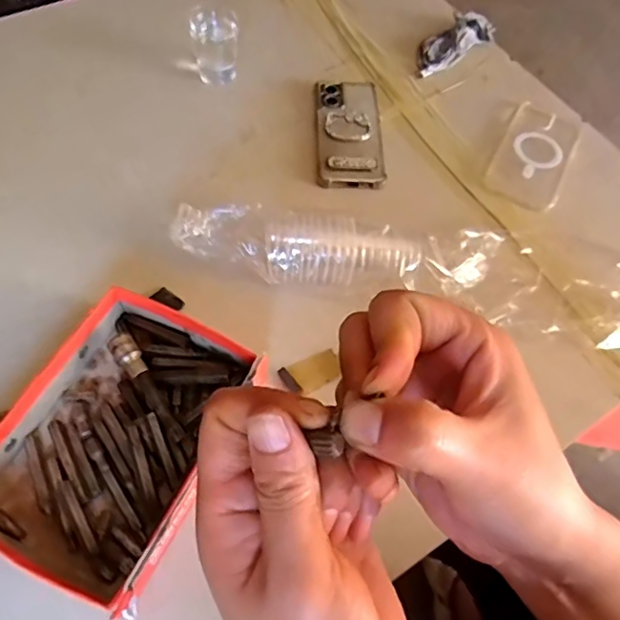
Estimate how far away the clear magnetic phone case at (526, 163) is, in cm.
64.0
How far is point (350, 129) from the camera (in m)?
0.626
